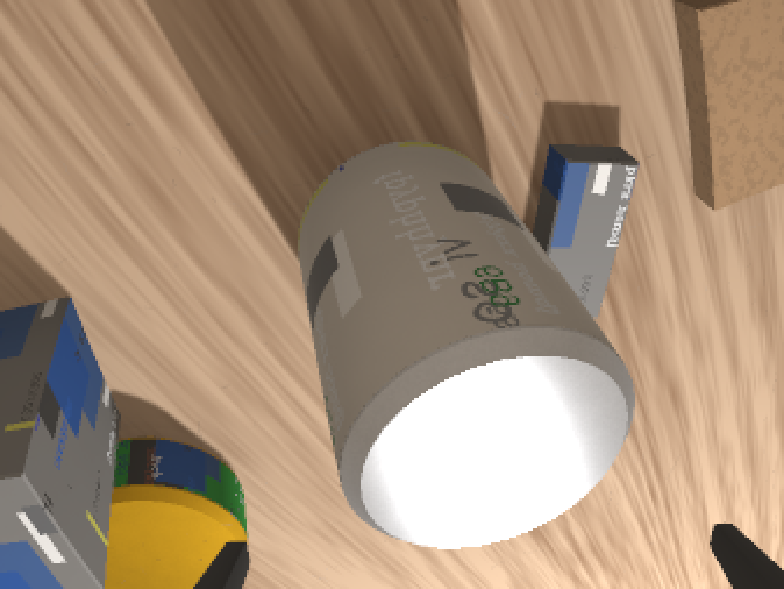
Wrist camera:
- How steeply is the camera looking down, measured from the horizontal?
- approximately 54°
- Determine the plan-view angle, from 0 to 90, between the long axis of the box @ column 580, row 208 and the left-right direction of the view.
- approximately 86°
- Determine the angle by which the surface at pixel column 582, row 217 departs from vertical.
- approximately 90°
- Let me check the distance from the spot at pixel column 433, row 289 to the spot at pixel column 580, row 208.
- approximately 104 millimeters
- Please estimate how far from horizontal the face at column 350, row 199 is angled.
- approximately 90°
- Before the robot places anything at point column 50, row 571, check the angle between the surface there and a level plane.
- approximately 0°
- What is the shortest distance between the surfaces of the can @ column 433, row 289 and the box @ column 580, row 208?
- approximately 14 millimeters
